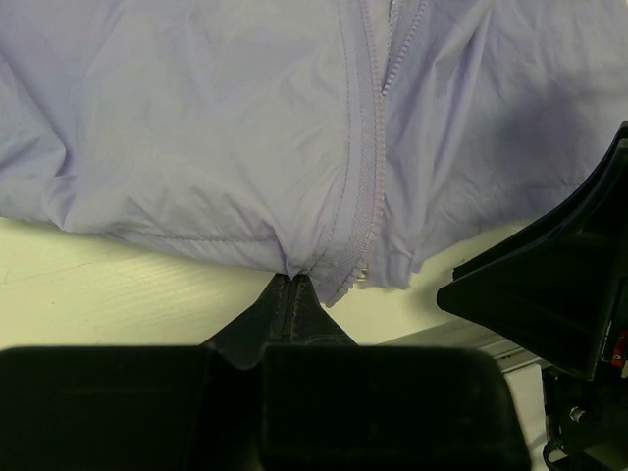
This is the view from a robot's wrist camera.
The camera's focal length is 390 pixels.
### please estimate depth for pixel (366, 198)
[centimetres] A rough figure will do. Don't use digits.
eighteen centimetres

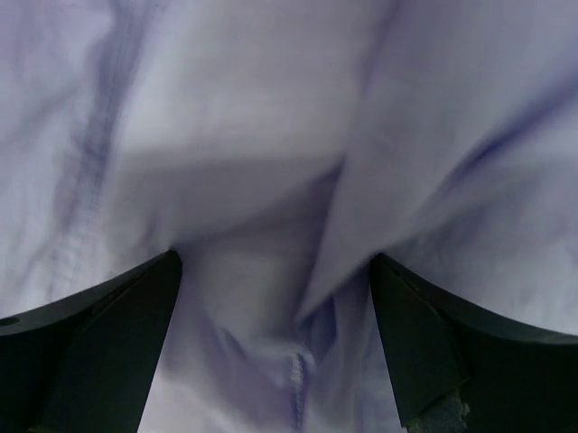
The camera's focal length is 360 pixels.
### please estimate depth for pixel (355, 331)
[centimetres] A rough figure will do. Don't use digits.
fourteen centimetres

